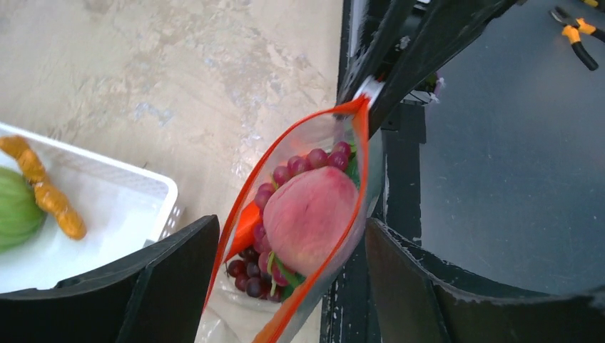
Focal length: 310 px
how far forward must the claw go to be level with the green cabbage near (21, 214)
10.1 centimeters
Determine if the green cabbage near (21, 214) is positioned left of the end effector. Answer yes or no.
yes
